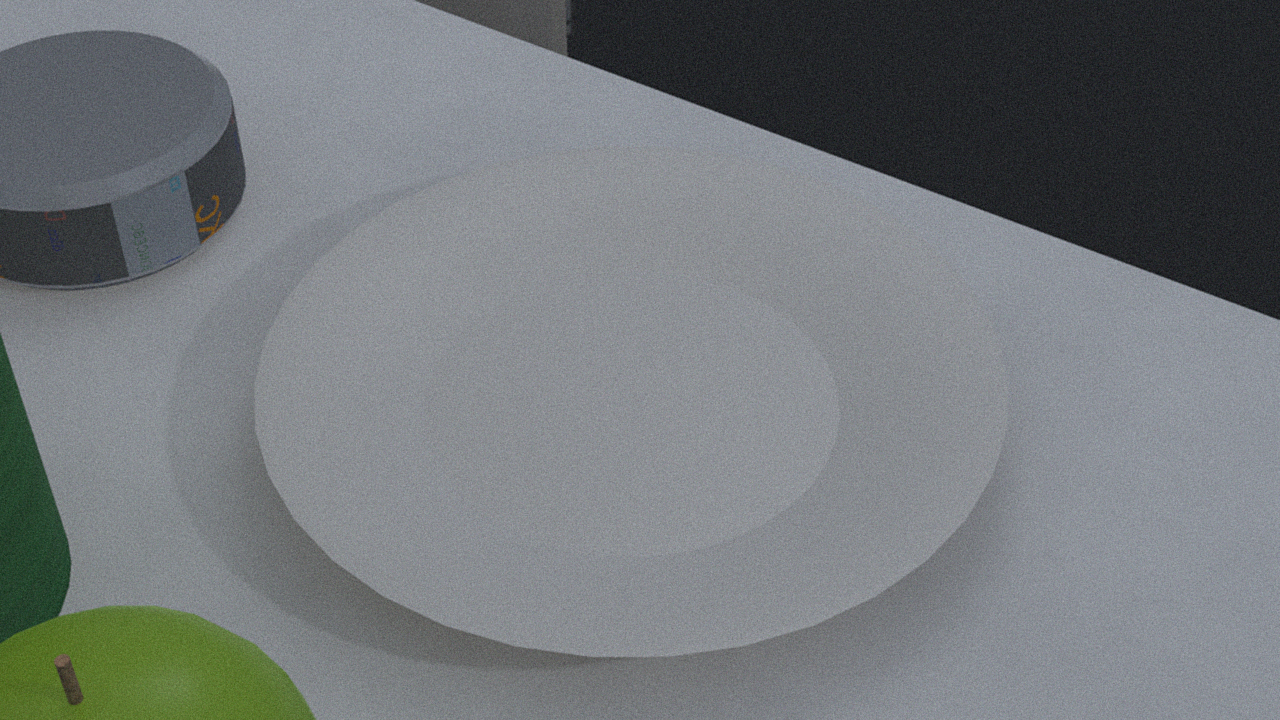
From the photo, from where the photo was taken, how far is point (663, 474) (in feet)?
1.384

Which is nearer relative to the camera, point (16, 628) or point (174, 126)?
point (16, 628)

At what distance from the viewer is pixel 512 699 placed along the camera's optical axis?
0.377m

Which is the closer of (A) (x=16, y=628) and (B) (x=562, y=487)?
(A) (x=16, y=628)

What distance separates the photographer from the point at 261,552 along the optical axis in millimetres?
409

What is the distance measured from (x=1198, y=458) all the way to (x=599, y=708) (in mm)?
164

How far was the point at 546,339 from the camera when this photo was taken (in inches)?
18.05

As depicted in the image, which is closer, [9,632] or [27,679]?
[27,679]

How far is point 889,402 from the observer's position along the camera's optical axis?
433mm

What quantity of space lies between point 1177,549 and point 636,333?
0.145 metres

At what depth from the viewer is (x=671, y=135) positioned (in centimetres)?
53.4

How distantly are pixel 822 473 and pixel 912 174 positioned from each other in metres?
1.276

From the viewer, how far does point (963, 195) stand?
5.374 feet

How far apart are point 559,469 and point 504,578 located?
43 mm

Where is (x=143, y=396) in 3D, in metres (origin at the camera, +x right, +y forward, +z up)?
(-0.127, 0.449, -0.009)

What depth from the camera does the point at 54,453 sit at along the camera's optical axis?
43.3cm

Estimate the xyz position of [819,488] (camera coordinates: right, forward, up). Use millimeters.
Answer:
(43, 417, -30)

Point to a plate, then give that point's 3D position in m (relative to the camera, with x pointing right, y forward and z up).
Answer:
(631, 401), at (-0.002, 0.441, -0.010)
